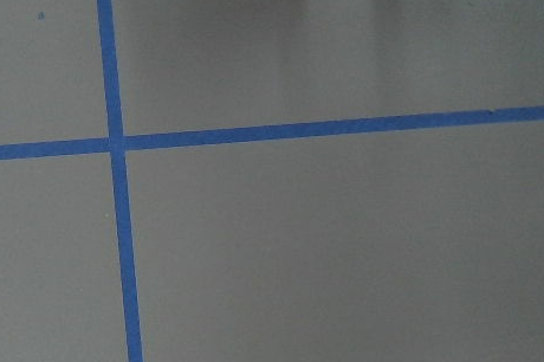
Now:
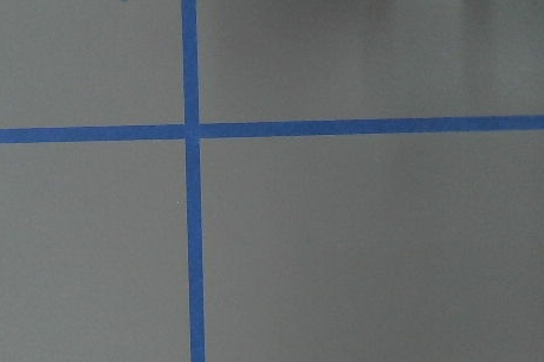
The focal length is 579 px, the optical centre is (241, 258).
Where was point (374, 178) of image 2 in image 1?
[298, 180]
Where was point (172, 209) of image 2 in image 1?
[101, 222]
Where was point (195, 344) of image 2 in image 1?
[132, 354]
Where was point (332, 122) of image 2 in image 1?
[254, 128]
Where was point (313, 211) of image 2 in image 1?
[241, 216]
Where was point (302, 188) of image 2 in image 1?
[228, 194]
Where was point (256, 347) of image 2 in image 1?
[192, 352]
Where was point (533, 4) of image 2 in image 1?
[440, 5]
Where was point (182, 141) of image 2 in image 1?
[107, 154]
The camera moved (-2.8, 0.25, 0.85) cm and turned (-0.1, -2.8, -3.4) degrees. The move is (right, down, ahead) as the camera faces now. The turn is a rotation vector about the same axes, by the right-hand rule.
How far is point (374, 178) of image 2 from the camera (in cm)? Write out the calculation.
Match in image 1: (298, 180)
Lens distortion: small
Without the rotation = (298, 180) rotated by (0.1, 2.8, 3.4) degrees = (331, 183)
Shift in x = 331 − 374 = -43 px
Pixels from centre = 331 − 241 = 90 px
Depth = (focal length × move right − pixels from centre × move ahead) / shift = (579 × (-2.8) − 90 × 0.85) / (-43) = (-1621.2 − 76.5) / (-43) = -1697.7 / (-43) = 39.5 cm
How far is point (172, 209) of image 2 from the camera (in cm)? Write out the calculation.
Match in image 1: (101, 222)
Lens distortion: small
Without the rotation = (101, 222) rotated by (0.1, 2.8, 3.4) degrees = (133, 214)
Shift in x = 133 − 172 = -39 px
Pixels from centre = 133 − 241 = -108 px
Depth = (focal length × move right − pixels from centre × move ahead) / shift = (579 × (-2.8) − (-108) × 0.85) / (-39) = (-1621.2 − (-91.8)) / (-39) = -1529.4 / (-39) = 39.2 cm
